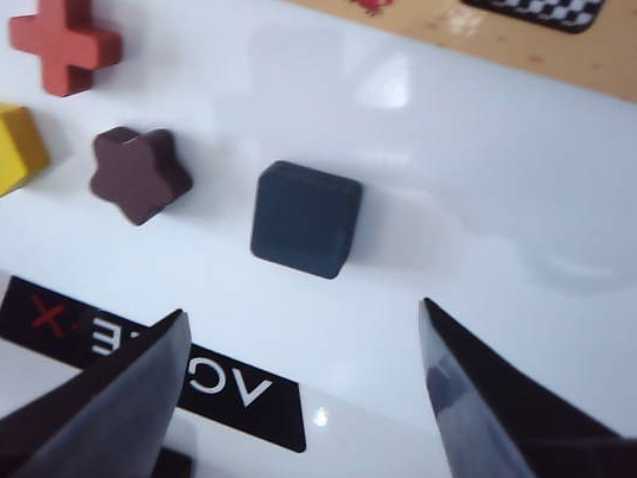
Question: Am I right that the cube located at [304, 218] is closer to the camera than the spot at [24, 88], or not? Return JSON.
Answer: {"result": true}

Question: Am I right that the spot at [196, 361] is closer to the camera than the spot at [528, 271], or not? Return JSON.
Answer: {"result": false}

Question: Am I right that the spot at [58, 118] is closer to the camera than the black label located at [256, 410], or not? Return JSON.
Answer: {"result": true}

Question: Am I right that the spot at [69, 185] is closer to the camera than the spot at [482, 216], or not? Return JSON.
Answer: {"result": false}

